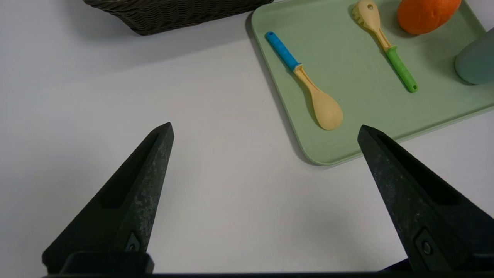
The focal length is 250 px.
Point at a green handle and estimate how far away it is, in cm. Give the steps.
Pixel: (402, 72)
Edge pixels: (390, 48), (413, 91)
Apparent size = √((413 − 390)² + (91 − 48)²) = 49 px
Real size ≈ 7.8 cm
Distance from the camera = focal length × real size / apparent size = 250 × 7.8 / 49 = 39.8 cm
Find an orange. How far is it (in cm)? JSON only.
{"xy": [424, 14], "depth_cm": 36.4}
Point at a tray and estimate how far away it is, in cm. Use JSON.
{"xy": [338, 52], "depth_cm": 39.2}
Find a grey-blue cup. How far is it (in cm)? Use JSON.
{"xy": [474, 63], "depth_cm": 36.8}
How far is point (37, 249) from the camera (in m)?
0.28
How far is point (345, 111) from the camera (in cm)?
36.3
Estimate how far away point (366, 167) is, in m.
0.34
